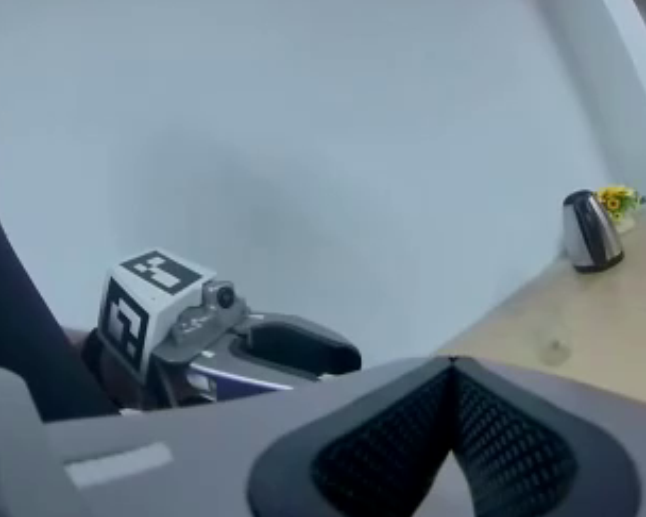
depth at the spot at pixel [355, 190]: 77.4 centimeters
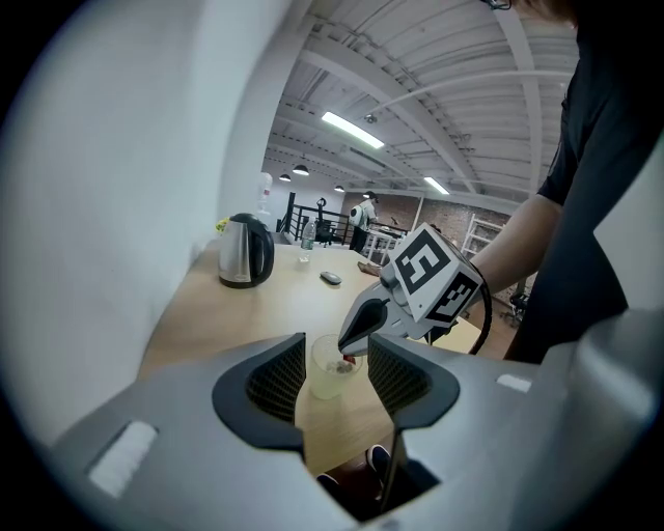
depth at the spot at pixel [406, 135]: 258.6 centimeters
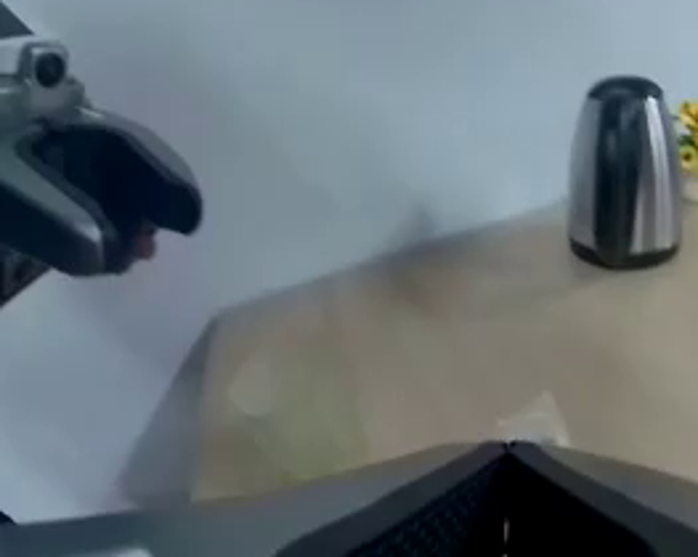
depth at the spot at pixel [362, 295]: 53.7 centimeters
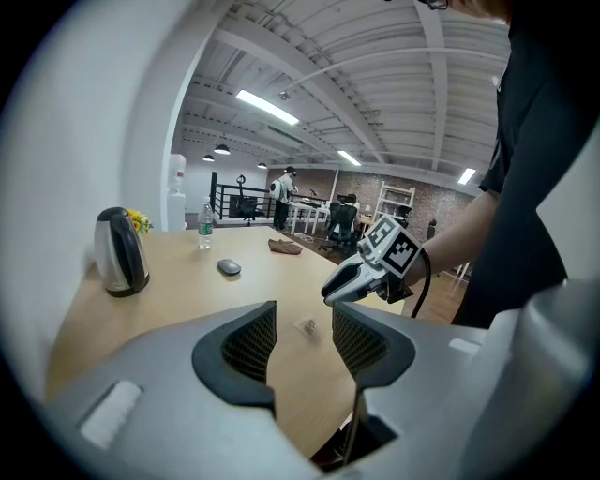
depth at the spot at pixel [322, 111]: 251.3 centimeters
